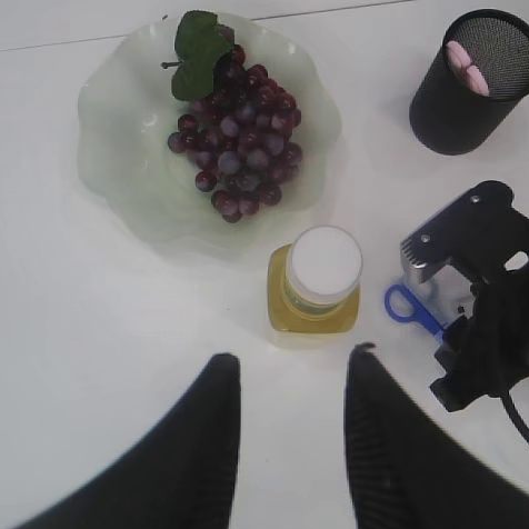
For a person standing opposite the camera and facing it, which side of the grape at x=230, y=163 is the bottle at x=313, y=272 on from their point of view, left or right?
left
From the viewpoint of someone looking back toward the camera, is the plate at x=129, y=111 on their right or left?
right
